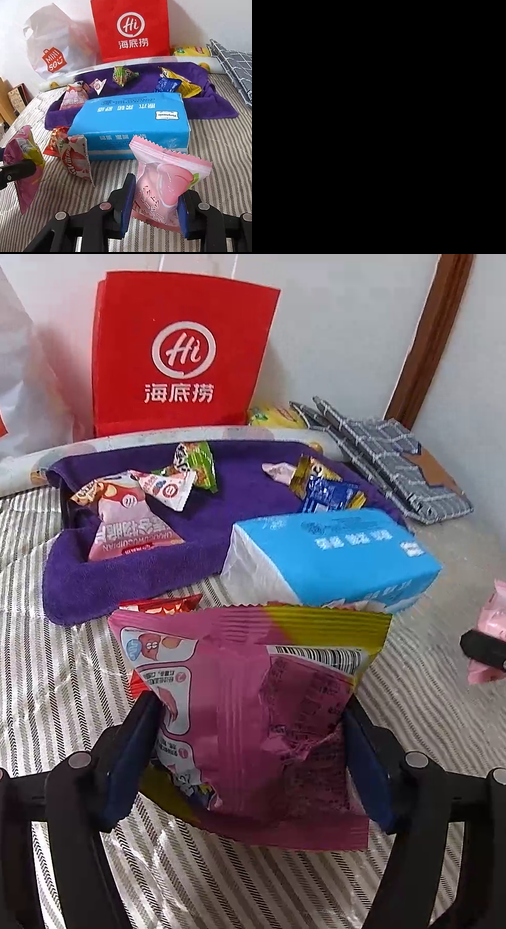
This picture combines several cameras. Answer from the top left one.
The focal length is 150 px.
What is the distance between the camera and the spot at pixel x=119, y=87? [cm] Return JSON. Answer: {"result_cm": 37.5}
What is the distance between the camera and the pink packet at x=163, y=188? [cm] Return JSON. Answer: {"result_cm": 8.8}
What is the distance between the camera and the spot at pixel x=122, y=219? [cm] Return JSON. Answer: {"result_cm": 6.6}
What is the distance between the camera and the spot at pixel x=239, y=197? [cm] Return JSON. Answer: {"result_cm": 12.2}
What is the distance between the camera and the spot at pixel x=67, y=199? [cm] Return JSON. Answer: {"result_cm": 17.6}
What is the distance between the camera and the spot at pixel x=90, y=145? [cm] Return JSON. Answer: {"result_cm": 19.0}
